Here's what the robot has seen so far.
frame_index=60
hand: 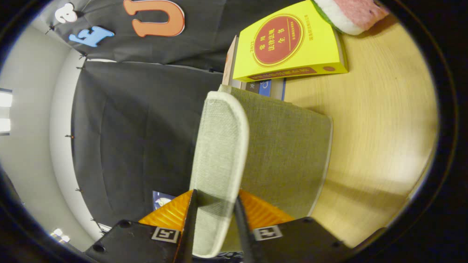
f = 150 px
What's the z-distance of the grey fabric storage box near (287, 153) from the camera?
around 14.9 cm

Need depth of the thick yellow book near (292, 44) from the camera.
around 19.8 cm

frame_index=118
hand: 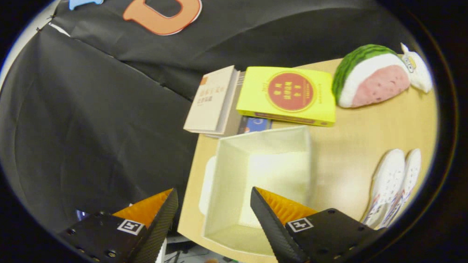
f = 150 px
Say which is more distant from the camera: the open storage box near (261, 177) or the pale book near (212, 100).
the pale book

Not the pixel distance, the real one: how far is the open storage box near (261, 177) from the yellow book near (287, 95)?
around 26.1 cm

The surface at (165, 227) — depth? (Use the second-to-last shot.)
around 6.4 cm

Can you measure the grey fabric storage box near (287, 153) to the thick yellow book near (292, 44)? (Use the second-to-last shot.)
around 20.4 cm

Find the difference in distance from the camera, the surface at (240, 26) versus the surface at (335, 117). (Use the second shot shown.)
around 5.4 cm

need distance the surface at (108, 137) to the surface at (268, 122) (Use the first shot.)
around 114.5 cm

